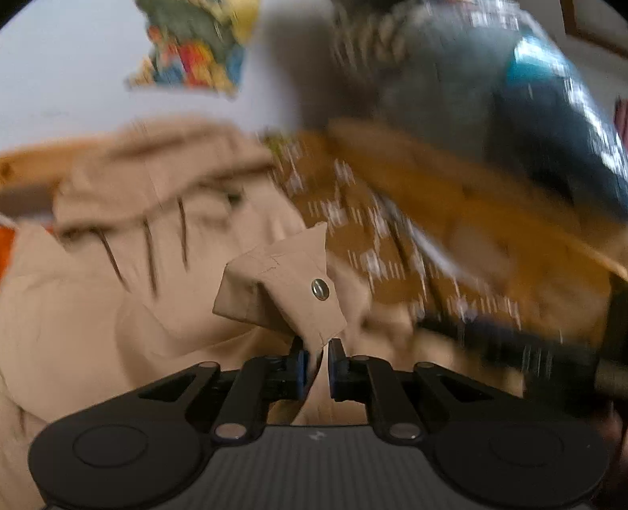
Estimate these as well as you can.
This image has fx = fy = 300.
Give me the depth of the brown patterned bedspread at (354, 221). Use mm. 429 mm.
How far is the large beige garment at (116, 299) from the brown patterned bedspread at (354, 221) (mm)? 331 mm.
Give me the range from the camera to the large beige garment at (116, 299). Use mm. 265 mm.
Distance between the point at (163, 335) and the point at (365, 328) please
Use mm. 209 mm.
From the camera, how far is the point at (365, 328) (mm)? 317 mm.
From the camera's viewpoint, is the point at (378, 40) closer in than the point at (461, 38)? No.
